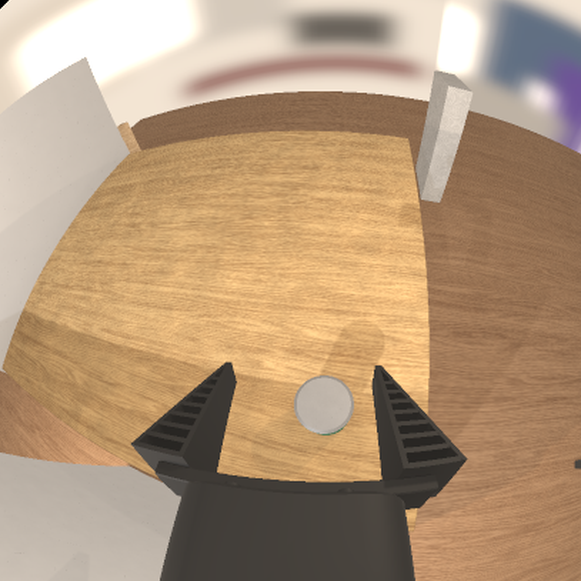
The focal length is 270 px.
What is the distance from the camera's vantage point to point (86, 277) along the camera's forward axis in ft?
2.164

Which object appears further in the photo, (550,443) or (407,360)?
(550,443)

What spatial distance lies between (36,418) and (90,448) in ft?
2.670

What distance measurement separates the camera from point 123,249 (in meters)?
0.686

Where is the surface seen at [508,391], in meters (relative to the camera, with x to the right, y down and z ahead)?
(1.203, 0.559, 1.094)

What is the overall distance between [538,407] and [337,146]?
1718 millimetres

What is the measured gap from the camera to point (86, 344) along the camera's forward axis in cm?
53.8

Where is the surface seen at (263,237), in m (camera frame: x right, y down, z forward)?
(-0.063, -0.120, 0.612)

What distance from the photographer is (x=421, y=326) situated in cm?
44.9

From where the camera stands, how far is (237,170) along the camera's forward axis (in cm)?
78.6

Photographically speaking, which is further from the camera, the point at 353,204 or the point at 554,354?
the point at 554,354

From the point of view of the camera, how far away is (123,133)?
1.210 metres

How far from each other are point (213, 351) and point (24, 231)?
906mm

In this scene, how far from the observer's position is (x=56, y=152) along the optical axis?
69.5 centimetres

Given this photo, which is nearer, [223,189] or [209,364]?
[209,364]

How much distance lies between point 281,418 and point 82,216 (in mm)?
1079

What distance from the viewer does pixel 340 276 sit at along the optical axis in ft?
1.734
